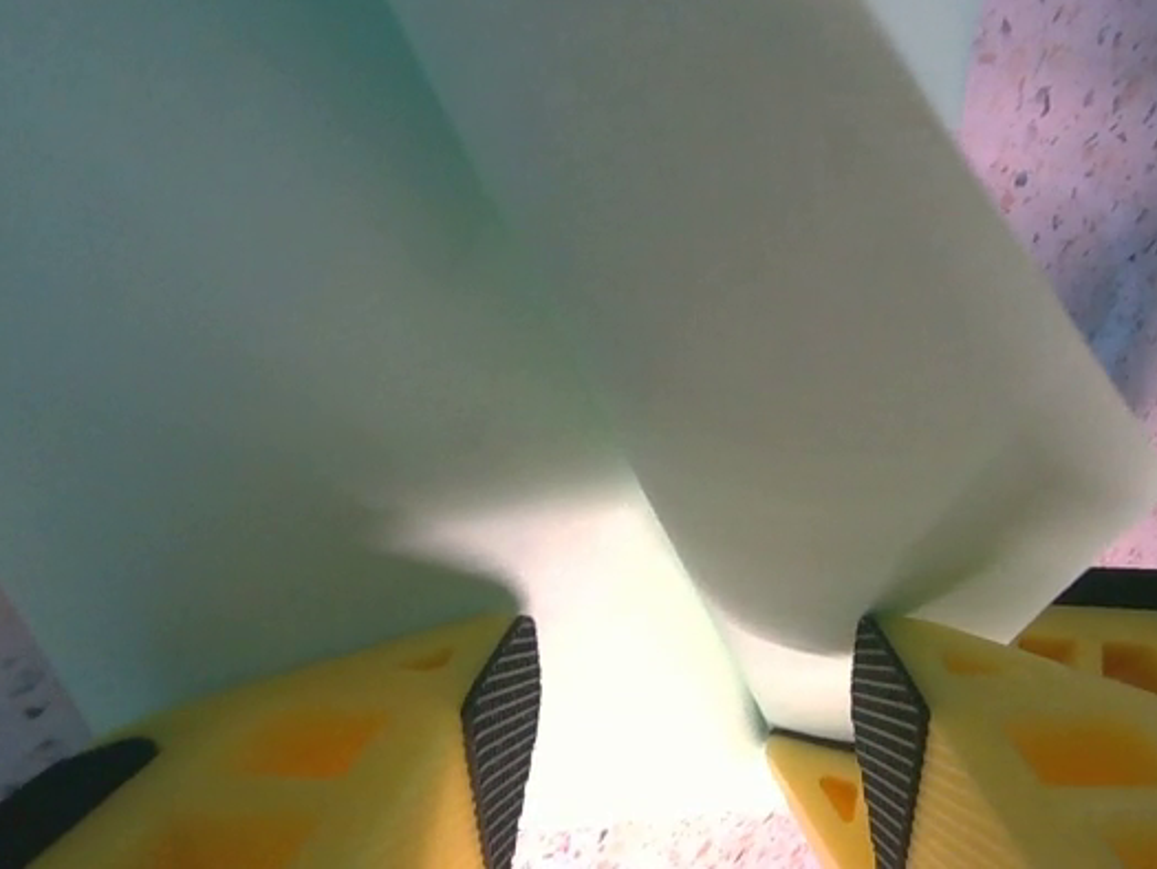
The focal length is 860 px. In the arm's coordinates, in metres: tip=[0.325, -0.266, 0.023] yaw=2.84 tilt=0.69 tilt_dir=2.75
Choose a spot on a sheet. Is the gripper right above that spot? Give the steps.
Sheet: pixel (726, 250)
Going straight down, the gripper lands at: (630, 588)
Offset right in the picture ≈ 0.006 m
Offset up in the picture ≈ 0.045 m
Picture right, in the arm's axes = (cos(yaw), sin(yaw)) = (cos(2.84), sin(2.84)) = (-0.955, 0.297)
Picture up, in the arm's axes = (-sin(yaw), cos(yaw)) = (-0.297, -0.955)
Move = offset right · picture right + offset up · picture up = 0.006 · (-0.955, 0.297) + 0.045 · (-0.297, -0.955) = (-0.019, -0.041) m
Goal = tip + move = (0.325, -0.266) + (-0.019, -0.041) = (0.306, -0.307) m
Distance to move = √((-0.019)² + (-0.041)²) = 0.045 m
Lined up (within 0.02 m)? 0.045 ≥ 0.02, so no
